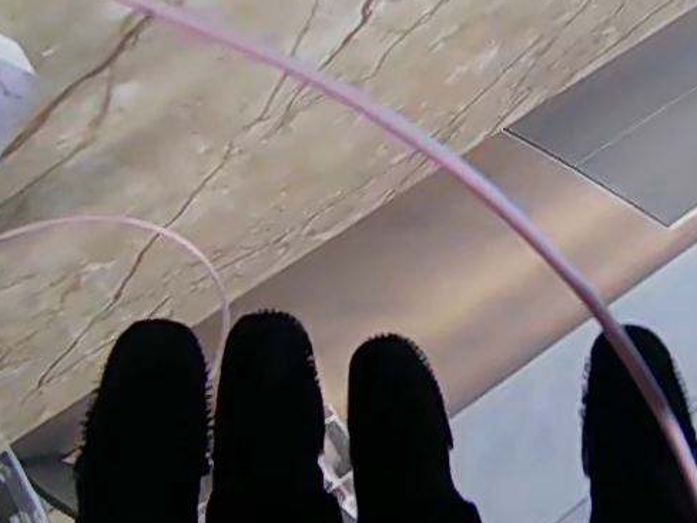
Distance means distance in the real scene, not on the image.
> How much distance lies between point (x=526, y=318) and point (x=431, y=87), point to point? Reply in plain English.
20 cm
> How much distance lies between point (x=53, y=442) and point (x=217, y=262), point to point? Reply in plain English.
18 cm
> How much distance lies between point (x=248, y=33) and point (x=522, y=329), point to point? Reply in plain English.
31 cm
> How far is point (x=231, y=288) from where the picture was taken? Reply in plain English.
45 cm or so.
